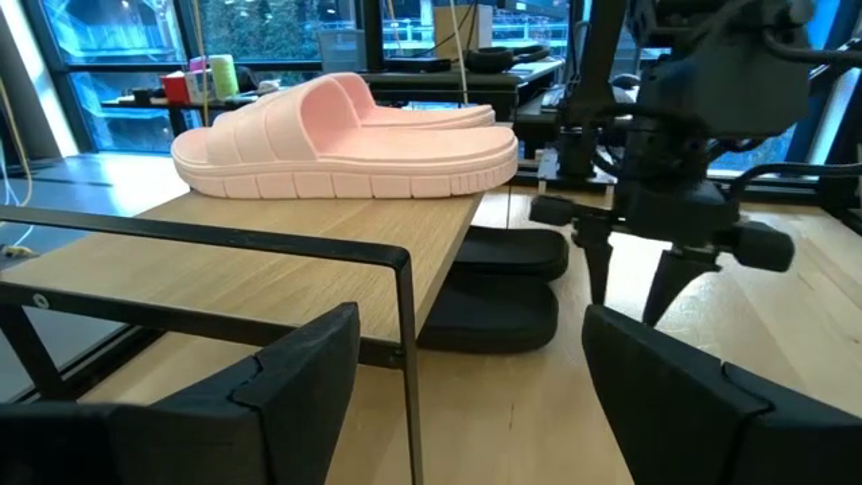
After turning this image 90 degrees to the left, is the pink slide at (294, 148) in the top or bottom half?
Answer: Bottom.
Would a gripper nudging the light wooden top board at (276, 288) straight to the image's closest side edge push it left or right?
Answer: Left.
